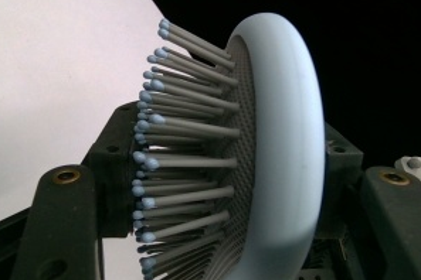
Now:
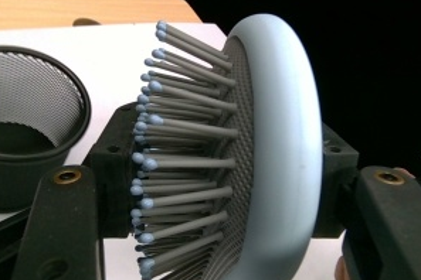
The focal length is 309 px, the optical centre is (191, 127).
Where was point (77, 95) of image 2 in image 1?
out of view
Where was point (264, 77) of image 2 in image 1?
moved
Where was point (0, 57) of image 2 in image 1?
out of view
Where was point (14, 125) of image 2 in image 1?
out of view
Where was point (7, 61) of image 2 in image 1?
out of view
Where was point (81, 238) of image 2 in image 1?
on the gripper
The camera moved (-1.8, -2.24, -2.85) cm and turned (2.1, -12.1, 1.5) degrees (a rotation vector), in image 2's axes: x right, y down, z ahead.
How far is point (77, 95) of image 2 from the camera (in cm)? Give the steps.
Match in image 1: out of view, so can't triangulate
Depth ~ 22.3 cm
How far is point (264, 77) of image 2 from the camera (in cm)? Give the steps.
Match in image 1: it moved, so can't triangulate
Depth ~ 7.4 cm
